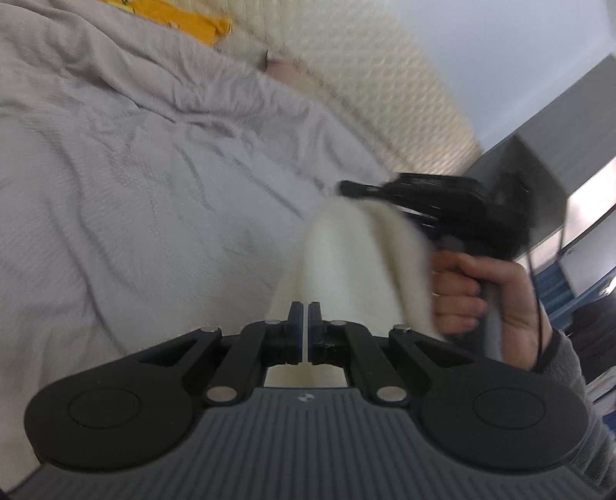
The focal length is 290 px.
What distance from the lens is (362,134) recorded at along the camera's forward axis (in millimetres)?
1029

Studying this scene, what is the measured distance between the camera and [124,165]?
29.9cm

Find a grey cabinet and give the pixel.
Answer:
(558, 126)

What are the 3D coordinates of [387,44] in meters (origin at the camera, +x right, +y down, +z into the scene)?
(0.269, -0.668, 0.785)

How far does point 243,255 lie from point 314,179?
353 millimetres

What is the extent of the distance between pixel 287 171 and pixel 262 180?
0.108 metres

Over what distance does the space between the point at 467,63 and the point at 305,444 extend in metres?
1.388

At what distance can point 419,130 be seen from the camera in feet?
3.526

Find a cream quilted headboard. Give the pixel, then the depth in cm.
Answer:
(385,84), 90.1 cm

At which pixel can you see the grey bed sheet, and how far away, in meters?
[134,185], 0.296 meters

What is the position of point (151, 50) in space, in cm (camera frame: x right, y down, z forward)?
(-28.0, -34.6, 38.0)

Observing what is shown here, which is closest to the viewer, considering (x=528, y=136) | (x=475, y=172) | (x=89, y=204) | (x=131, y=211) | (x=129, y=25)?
(x=89, y=204)

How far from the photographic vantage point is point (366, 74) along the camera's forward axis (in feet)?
2.814

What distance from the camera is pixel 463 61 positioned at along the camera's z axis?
92.8 cm

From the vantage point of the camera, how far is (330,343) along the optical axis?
10.3 centimetres

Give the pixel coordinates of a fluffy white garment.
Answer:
[354,261]

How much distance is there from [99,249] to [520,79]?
1719 millimetres

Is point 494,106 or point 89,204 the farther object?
point 494,106

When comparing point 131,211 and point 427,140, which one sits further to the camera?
point 427,140

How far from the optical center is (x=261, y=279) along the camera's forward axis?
1.215 ft

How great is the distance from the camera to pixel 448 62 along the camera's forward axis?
927 millimetres
